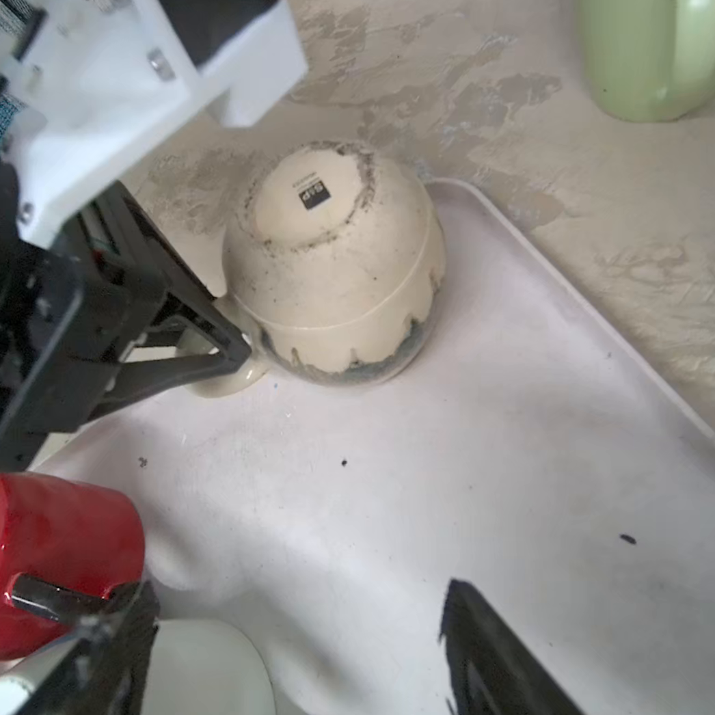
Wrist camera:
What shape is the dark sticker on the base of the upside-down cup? Roughly square
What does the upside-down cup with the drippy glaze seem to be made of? It seems to be made of glazed ceramic.
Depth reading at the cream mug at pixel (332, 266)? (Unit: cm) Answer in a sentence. The z-distance from the camera to the cream mug at pixel (332, 266) is 17.2 cm.
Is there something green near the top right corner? Yes, a light green mug is partly visible there.
